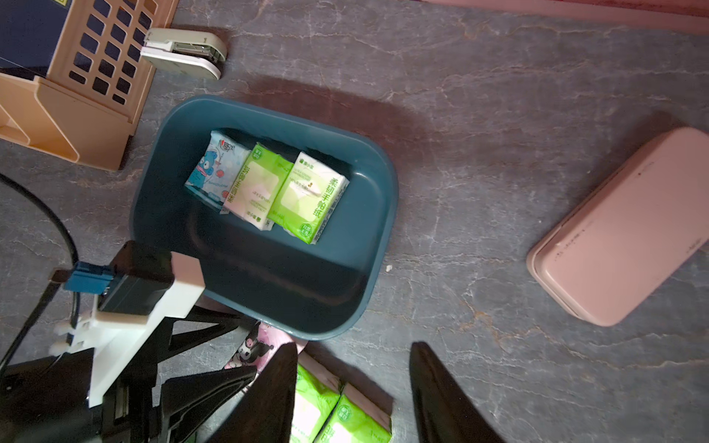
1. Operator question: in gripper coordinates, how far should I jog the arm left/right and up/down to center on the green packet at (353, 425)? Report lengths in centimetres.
Right by 0.2 centimetres, then down by 16.8 centimetres
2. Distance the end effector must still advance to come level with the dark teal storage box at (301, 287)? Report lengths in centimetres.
Approx. 14.6 centimetres
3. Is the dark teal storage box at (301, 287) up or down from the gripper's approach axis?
Down
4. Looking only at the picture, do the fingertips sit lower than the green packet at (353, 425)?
No
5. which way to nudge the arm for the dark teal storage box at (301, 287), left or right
Left
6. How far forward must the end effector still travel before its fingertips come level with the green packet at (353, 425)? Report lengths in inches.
Approx. 2.3 inches
